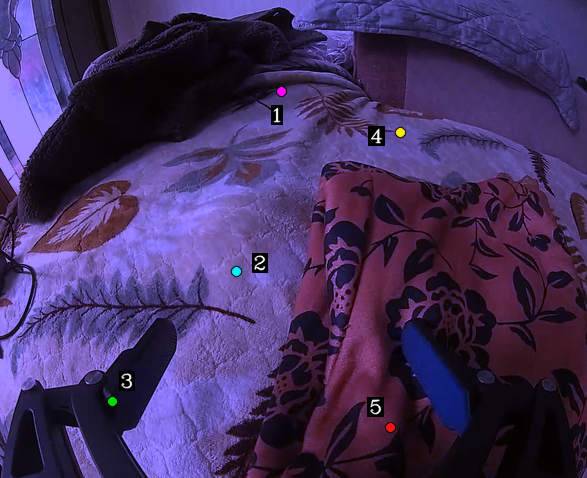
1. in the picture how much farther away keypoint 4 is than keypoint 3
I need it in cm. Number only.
29.2
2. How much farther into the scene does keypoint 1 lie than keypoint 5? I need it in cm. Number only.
32.9
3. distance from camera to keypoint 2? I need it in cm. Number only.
17.7
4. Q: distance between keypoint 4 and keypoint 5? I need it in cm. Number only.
37.1
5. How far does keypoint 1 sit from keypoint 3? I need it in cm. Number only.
46.2
